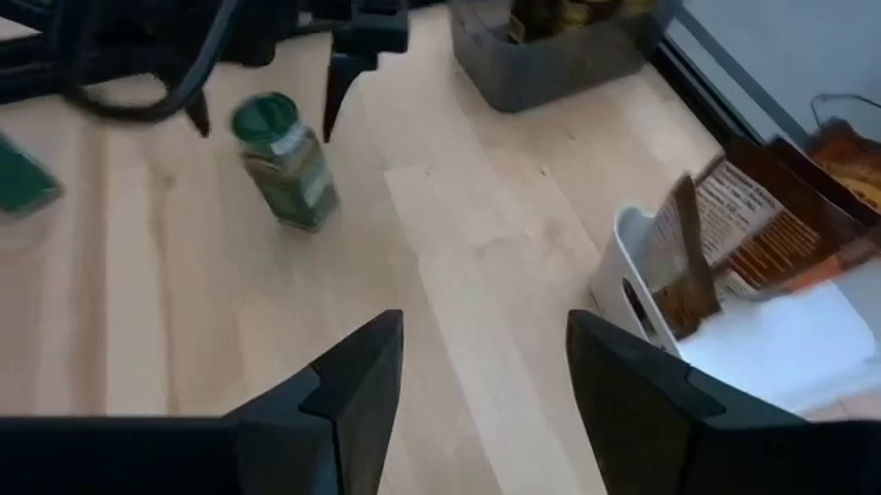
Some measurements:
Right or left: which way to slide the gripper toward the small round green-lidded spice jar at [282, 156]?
Left.
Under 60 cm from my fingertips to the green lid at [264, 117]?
Yes.
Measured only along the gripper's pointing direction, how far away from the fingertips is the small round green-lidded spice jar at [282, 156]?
20.0 cm.
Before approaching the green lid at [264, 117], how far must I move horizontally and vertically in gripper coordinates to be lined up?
Left by 12.6 cm, then up by 3.3 cm.
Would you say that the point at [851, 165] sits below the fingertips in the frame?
No.
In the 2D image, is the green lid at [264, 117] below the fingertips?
No.
